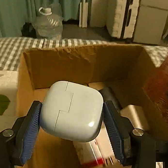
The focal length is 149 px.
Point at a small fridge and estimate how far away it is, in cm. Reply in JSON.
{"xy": [152, 15], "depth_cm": 145.4}
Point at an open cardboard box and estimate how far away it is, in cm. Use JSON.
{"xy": [53, 65], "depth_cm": 25.1}
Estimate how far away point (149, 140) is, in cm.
6.4
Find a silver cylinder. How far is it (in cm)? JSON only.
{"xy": [136, 114], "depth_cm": 22.7}
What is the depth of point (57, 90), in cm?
11.1
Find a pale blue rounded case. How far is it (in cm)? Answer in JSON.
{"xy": [72, 110], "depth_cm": 10.0}
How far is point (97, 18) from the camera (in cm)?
199.2
